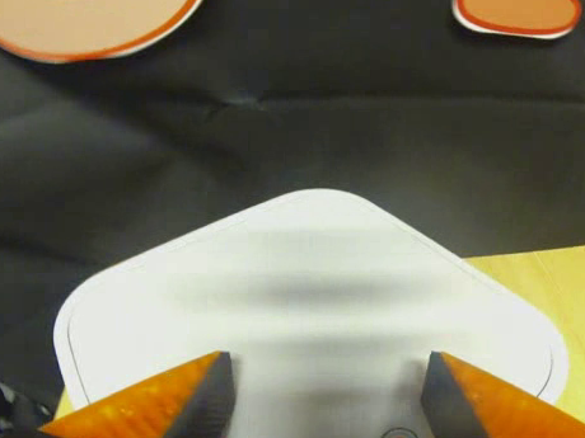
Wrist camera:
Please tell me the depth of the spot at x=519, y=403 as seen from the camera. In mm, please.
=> 101 mm.
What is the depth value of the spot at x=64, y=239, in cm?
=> 47.9 cm.
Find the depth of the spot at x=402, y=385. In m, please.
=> 0.163 m.
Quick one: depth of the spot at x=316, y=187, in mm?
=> 432 mm.
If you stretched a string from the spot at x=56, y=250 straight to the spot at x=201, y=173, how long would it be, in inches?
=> 10.5 in.
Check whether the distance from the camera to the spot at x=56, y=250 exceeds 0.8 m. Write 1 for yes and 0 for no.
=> 0
